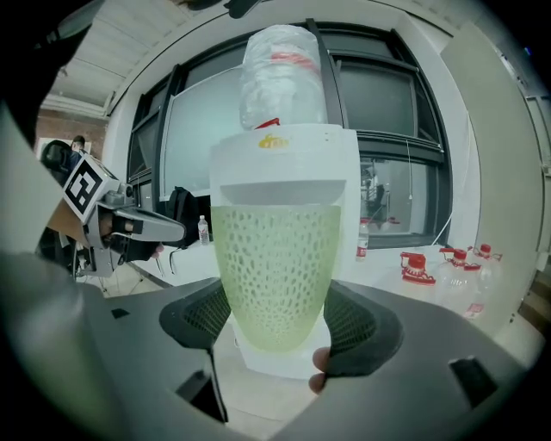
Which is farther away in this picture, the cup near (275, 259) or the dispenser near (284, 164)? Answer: the dispenser
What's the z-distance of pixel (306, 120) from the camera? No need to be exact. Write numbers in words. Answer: twenty-six centimetres
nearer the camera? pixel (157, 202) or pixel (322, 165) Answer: pixel (322, 165)
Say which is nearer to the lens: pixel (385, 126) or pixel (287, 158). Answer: pixel (287, 158)
